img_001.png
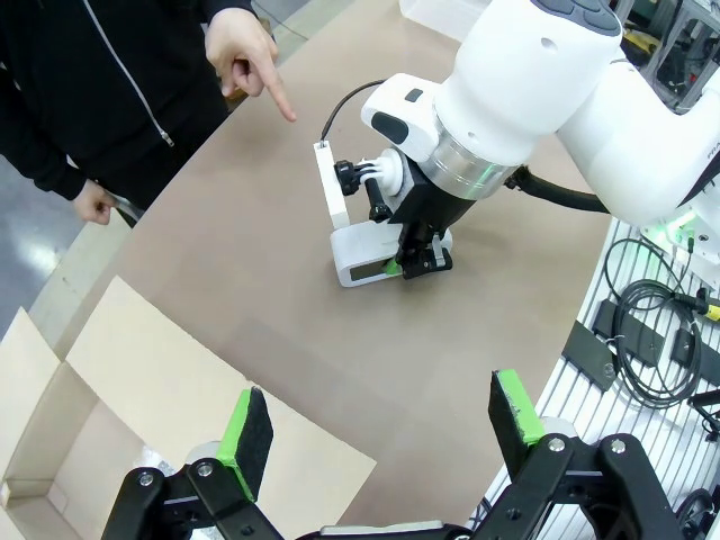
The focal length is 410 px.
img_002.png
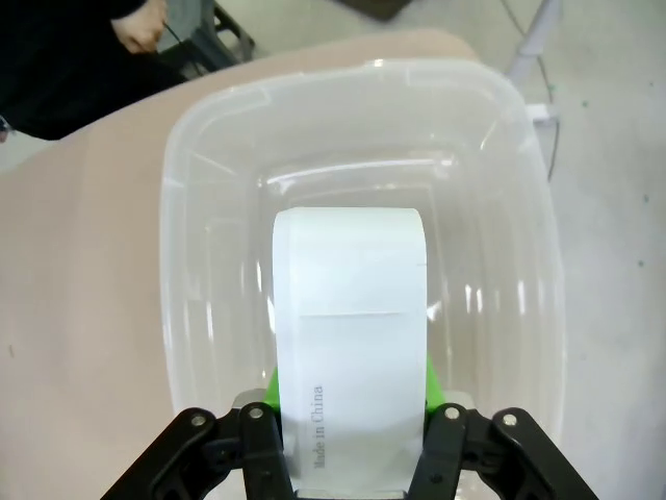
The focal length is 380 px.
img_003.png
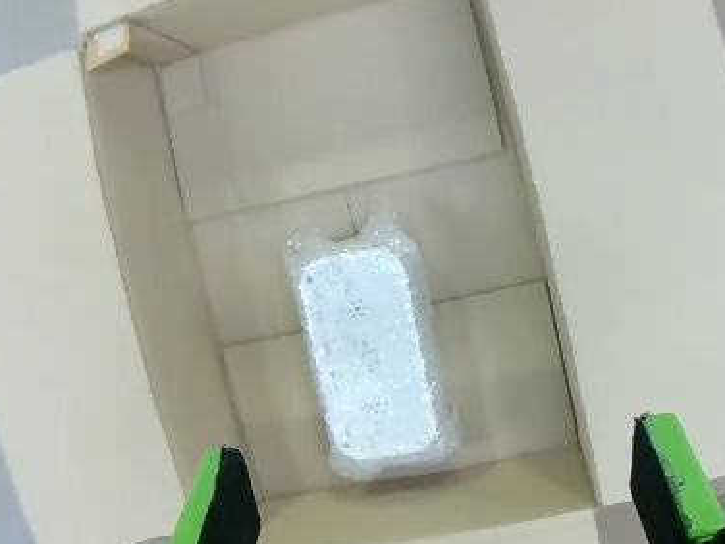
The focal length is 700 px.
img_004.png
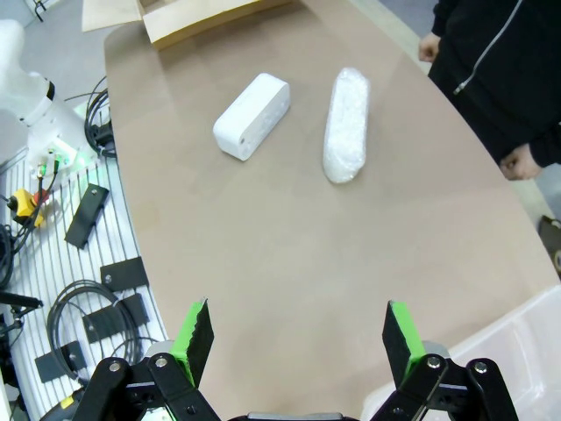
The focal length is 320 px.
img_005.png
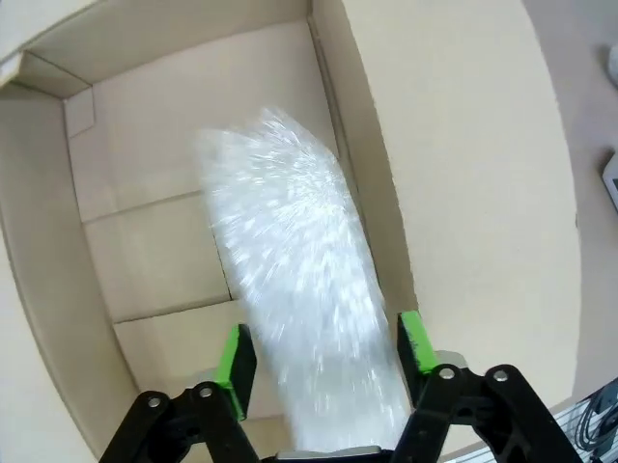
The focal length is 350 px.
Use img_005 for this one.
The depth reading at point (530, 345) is 184 mm.
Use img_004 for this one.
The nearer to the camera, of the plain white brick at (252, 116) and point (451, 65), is the plain white brick at (252, 116).
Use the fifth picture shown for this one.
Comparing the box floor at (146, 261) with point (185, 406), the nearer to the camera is point (185, 406).
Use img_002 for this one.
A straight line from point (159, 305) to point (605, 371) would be 1312 mm long.
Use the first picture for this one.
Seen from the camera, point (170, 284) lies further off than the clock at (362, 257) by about 75 mm.
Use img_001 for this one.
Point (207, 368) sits 367 mm from the camera.
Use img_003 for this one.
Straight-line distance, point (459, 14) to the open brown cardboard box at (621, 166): 176 mm.
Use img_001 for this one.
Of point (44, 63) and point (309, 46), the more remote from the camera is point (309, 46).
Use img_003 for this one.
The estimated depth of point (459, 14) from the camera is 453 mm.
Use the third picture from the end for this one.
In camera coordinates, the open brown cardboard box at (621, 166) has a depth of 347 mm.
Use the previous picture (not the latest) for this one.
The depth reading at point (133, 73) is 595 mm.
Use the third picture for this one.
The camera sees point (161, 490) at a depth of 432 mm.
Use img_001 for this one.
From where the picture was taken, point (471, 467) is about 425 mm away.
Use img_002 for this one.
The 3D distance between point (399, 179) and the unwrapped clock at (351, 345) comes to 204 mm.
